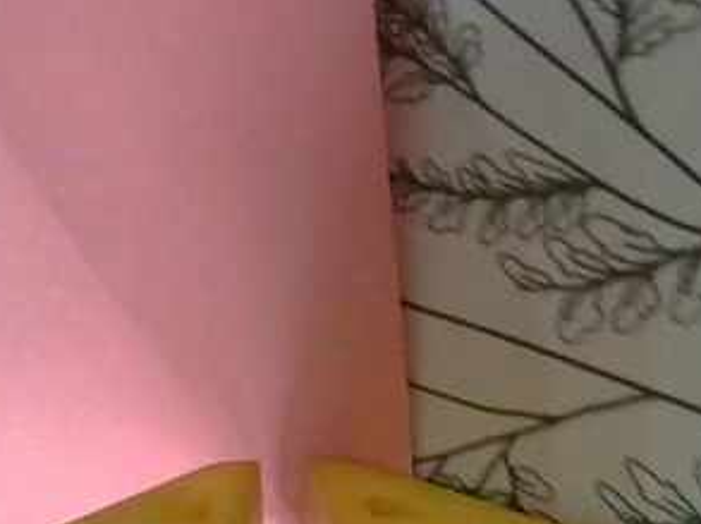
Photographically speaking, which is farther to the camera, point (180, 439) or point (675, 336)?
point (180, 439)

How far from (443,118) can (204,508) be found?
0.127ft

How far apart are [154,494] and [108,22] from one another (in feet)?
0.141

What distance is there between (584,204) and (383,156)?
0.053 ft

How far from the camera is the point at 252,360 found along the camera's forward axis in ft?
0.300

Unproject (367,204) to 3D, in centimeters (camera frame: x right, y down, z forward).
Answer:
(0.1, -0.5, 7.8)

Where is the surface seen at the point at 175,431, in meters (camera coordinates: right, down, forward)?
(-0.019, 0.018, 0.102)

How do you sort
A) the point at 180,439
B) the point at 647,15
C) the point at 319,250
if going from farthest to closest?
the point at 180,439 > the point at 319,250 > the point at 647,15

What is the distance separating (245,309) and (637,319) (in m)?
0.036

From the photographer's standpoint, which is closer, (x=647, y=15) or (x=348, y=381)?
(x=647, y=15)

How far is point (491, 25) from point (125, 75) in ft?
0.122

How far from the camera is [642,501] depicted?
0.249 feet

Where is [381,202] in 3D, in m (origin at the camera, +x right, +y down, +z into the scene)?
(0.002, -0.005, 0.077)

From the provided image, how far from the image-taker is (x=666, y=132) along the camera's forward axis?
6.3 cm

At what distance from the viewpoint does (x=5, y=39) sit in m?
0.094

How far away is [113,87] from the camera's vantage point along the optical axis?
0.088m

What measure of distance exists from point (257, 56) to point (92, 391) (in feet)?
0.163

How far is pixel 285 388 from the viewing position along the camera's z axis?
0.091 metres

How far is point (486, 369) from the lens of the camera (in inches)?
3.11

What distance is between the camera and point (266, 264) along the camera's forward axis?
0.086 m

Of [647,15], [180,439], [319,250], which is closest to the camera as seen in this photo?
[647,15]

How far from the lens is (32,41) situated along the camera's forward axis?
92 mm
